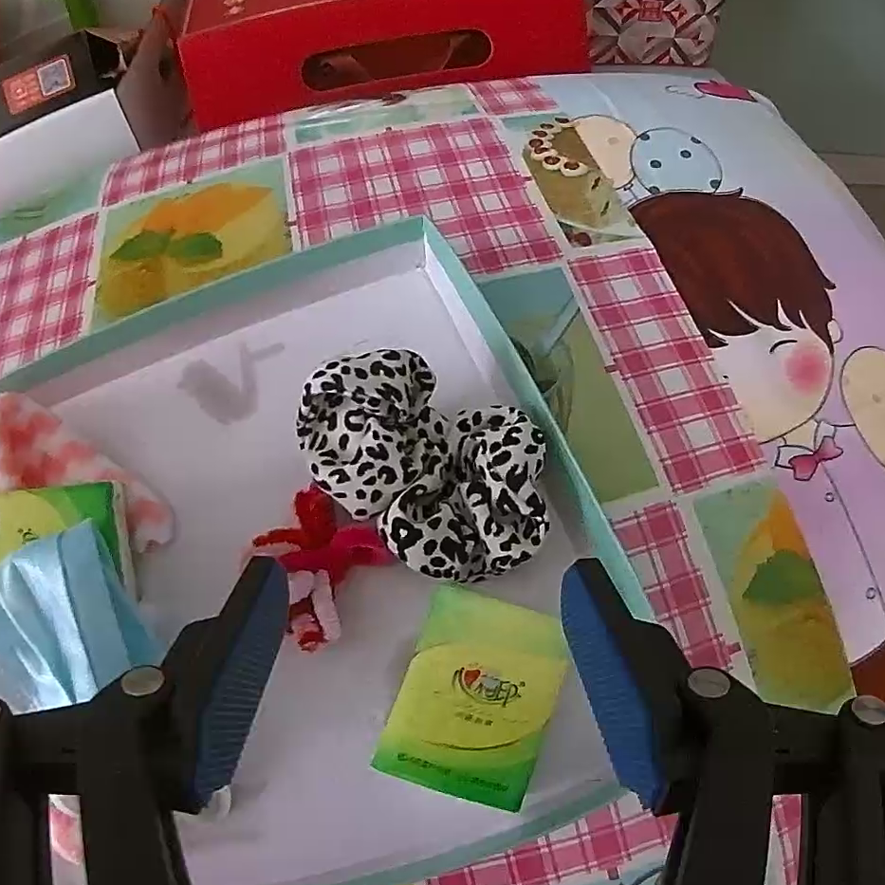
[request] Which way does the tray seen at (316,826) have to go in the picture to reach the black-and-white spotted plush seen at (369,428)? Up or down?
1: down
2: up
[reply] 2
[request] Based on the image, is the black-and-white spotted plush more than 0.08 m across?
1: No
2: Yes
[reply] 1
